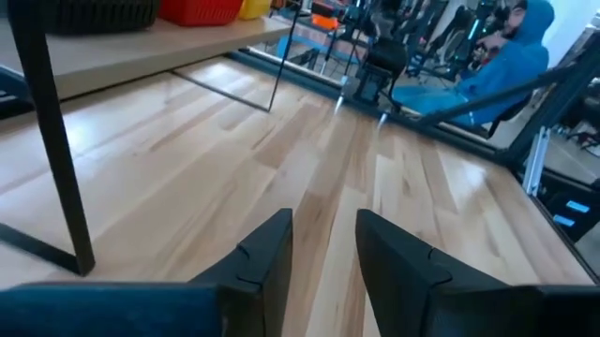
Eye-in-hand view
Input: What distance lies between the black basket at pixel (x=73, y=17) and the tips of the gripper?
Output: Around 7.1 in
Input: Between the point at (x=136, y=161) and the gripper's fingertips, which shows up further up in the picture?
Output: The point at (x=136, y=161)
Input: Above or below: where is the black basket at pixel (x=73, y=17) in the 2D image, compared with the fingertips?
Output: Above
